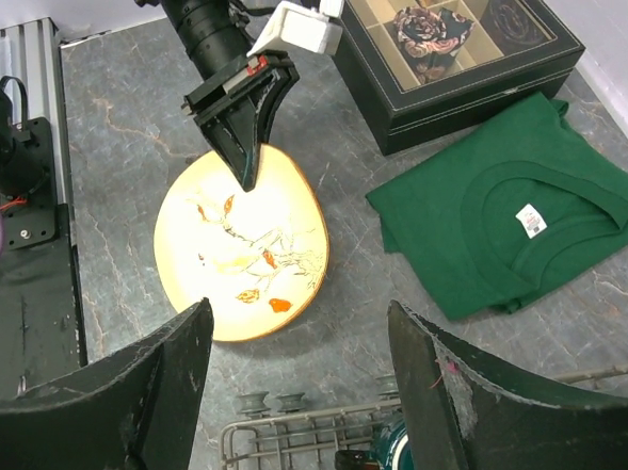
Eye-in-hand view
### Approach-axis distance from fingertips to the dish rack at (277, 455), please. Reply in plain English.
Looking down the gripper's axis, the fingertips are behind the dish rack at (277, 455) by 35 millimetres.

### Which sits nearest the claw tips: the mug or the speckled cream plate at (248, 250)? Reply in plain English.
The fingertips lie closer to one of the mug and the speckled cream plate: the mug.

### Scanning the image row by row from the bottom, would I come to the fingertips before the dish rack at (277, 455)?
No.

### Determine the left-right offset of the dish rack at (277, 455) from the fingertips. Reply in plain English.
The off-center distance of the dish rack at (277, 455) from the gripper centerline is 25 millimetres left.

